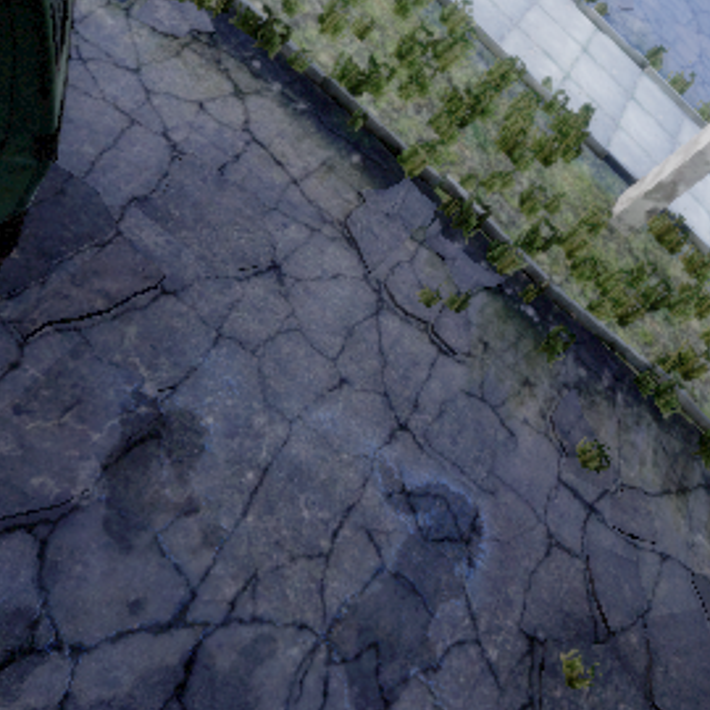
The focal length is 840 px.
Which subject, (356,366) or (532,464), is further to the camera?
(532,464)

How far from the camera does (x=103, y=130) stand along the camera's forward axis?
669 cm

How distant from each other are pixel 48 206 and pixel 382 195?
112 inches

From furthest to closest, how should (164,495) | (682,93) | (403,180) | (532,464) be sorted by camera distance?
(682,93)
(403,180)
(532,464)
(164,495)

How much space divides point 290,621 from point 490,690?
1.56m

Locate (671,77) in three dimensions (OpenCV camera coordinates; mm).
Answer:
(5281, -4644, 12879)

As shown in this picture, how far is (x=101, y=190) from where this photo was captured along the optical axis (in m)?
6.46

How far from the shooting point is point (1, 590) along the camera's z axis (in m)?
5.08

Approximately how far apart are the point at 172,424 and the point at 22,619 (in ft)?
4.45

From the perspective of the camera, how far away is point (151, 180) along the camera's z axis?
22.0ft

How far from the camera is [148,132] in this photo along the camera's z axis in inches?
271

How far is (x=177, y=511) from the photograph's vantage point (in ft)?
18.8

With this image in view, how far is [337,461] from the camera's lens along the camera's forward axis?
21.1ft

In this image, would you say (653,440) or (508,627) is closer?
(508,627)

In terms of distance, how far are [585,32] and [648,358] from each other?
578 cm

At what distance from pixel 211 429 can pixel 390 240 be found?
2.52 metres

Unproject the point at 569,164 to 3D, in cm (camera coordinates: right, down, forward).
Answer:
(264, -236, 990)

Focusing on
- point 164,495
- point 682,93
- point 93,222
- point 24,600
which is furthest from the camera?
point 682,93

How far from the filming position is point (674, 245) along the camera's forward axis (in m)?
10.1

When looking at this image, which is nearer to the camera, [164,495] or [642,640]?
[164,495]

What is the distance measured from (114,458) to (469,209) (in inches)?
159

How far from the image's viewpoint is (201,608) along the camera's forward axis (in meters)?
5.56

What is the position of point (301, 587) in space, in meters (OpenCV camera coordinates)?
(-0.26, 1.43, 5.91)
